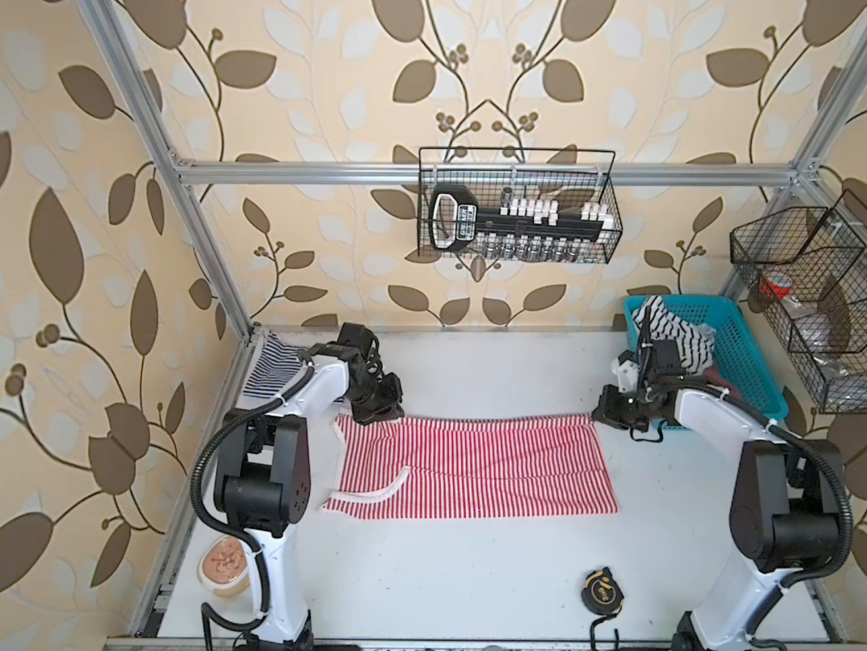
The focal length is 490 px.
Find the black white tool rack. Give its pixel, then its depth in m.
(515, 228), 0.851 m
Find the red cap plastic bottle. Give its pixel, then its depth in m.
(807, 318), 0.715 m
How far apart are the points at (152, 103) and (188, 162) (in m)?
0.10
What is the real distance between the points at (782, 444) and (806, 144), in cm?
67.6
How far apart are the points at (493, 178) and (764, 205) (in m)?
0.57
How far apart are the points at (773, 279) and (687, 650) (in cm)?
65.9
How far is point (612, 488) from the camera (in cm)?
95.6
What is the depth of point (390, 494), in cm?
94.6
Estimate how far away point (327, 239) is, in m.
1.06
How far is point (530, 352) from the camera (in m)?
1.19
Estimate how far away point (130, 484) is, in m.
0.84
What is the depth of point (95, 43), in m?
0.76
